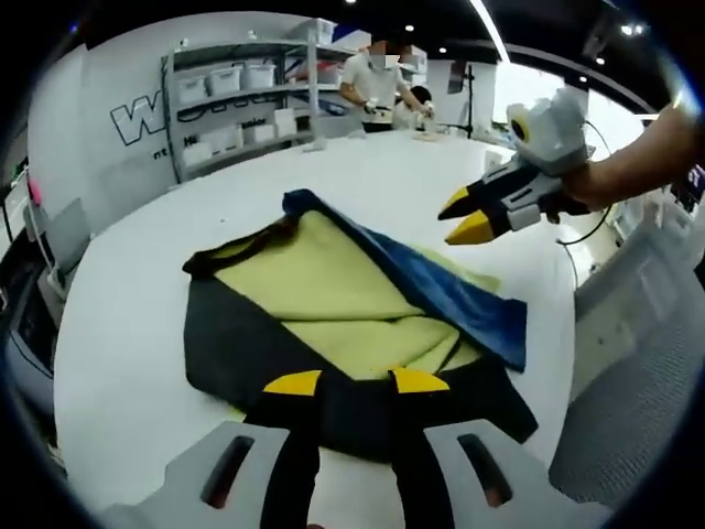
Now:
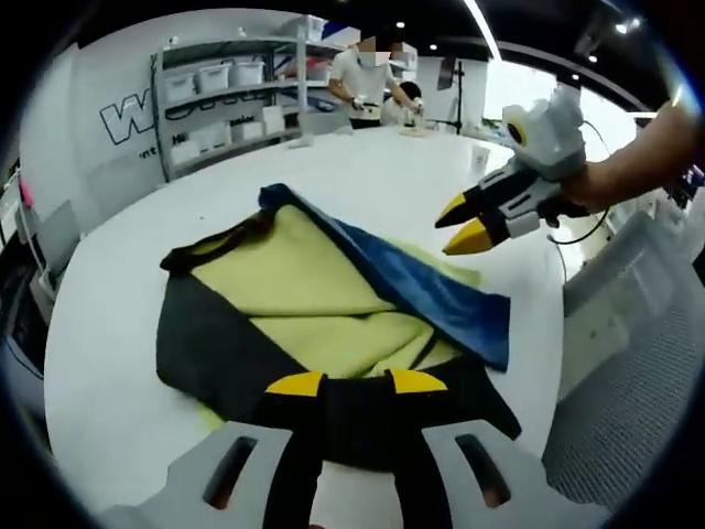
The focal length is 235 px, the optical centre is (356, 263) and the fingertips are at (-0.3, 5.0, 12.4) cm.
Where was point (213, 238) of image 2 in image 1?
[236, 242]
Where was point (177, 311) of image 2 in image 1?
[202, 314]
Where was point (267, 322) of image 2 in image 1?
[299, 326]
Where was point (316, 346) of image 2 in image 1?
[350, 350]
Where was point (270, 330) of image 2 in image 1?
[303, 333]
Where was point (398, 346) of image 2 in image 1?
[425, 350]
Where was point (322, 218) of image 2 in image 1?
[349, 224]
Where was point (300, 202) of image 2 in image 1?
[326, 208]
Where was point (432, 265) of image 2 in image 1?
[454, 271]
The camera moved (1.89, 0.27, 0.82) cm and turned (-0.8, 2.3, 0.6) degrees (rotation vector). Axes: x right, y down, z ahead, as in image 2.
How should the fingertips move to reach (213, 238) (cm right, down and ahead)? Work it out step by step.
In image 1: (236, 242)
Lens distortion: too large to triangulate
Depth ≈ 28.4 cm
Right of the camera ≈ -20.2 cm
Down from the camera ≈ -3.6 cm
Offset = (right, down, depth) − fingertips = (-20.2, -3.6, 28.4) − (-0.3, 5.0, 12.4) = (-19.9, -8.6, 16.0) cm
Between the fingers? no
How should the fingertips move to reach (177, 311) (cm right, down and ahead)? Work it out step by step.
In image 1: (202, 314)
Lens distortion: too large to triangulate
Depth ≈ 18.7 cm
Right of the camera ≈ -18.5 cm
Down from the camera ≈ 4.9 cm
Offset = (right, down, depth) − fingertips = (-18.5, 4.9, 18.7) − (-0.3, 5.0, 12.4) = (-18.2, -0.1, 6.3) cm
Between the fingers? no
